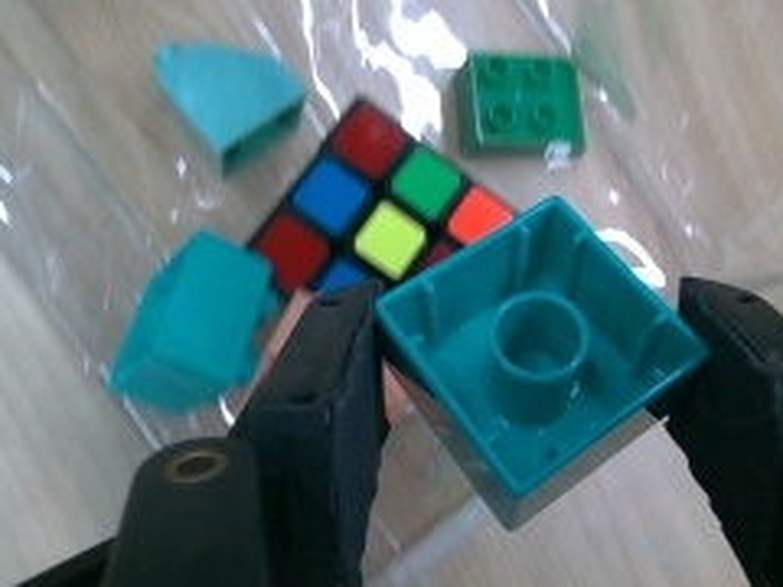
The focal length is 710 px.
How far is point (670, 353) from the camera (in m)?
0.093
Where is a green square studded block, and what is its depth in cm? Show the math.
Position in the image: (517, 99)
Endpoints: (457, 102), (578, 106)
Size in the image = √((578 - 457)² + (106 - 102)²) = 121 px
Actual size ≈ 4.2 cm
Depth = focal length · actual size / size in the image = 710 · 4.2 / 121 = 24.6 cm
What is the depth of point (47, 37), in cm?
21.3
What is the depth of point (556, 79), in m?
0.245
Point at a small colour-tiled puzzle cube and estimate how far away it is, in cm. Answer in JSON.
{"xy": [380, 213], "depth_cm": 18.2}
